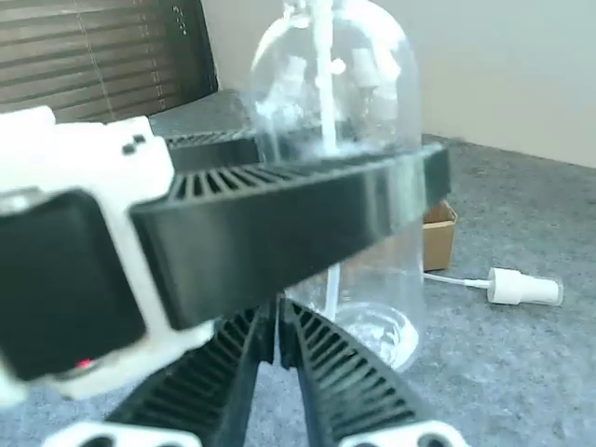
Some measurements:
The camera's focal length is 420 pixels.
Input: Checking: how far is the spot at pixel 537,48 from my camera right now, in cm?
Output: 39.0
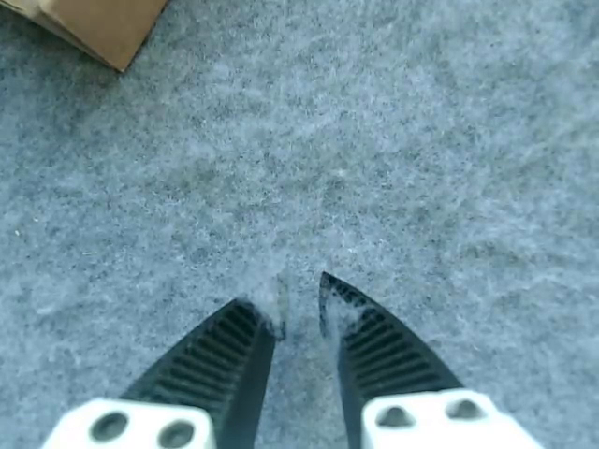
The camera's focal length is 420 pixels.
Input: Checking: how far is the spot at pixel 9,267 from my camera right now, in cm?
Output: 15.3
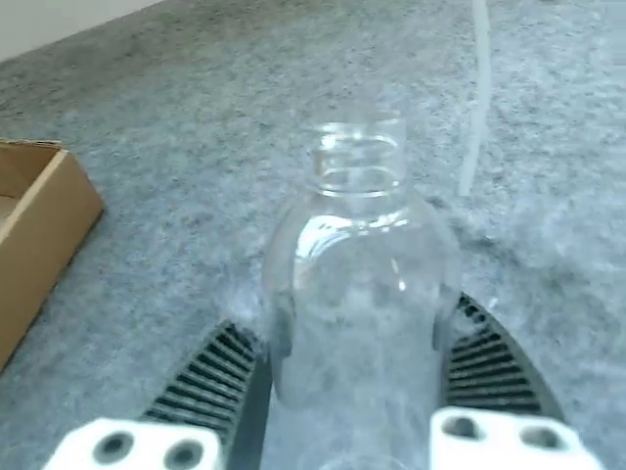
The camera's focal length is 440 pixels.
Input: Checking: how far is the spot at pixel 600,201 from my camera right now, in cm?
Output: 20.7
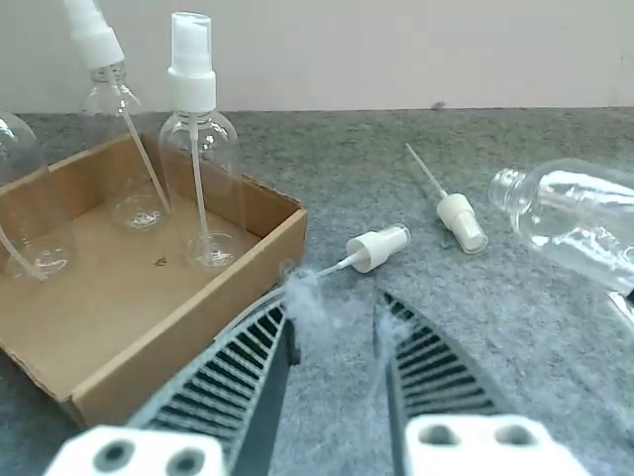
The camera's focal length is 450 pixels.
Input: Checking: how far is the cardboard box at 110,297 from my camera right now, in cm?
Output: 25.5
